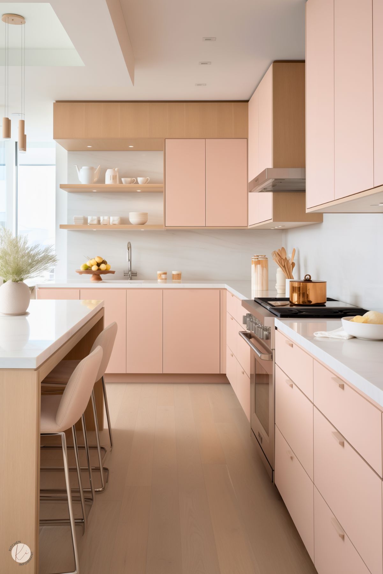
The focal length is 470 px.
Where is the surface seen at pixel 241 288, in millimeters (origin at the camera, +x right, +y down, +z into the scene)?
(426, 14, 3994)

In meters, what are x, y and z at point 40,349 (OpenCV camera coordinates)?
(-0.53, 0.22, 1.63)

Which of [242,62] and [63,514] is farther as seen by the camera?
[242,62]

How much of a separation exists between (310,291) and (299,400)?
0.94 meters

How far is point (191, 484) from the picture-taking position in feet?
8.13

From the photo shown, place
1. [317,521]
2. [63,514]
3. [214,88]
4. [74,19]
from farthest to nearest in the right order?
1. [214,88]
2. [74,19]
3. [63,514]
4. [317,521]

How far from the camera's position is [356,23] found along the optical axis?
1.87 metres

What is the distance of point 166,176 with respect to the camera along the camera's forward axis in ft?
14.8

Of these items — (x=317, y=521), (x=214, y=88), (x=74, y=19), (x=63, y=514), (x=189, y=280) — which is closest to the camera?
(x=317, y=521)

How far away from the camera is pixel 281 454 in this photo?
7.18 feet

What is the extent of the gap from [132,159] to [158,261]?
1.11m

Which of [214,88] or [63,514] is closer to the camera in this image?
[63,514]

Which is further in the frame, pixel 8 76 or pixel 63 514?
pixel 8 76

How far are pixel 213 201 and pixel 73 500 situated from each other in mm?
3021

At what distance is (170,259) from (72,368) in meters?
2.53

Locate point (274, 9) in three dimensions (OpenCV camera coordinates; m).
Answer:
(0.49, -1.66, 2.78)

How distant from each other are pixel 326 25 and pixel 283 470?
2123mm

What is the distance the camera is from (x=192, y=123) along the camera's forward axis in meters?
4.46

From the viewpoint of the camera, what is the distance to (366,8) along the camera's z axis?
177cm

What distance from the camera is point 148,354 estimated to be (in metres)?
4.38

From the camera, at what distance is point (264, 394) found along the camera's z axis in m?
2.51

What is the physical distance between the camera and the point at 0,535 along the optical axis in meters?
1.54

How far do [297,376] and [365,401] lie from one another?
0.72m
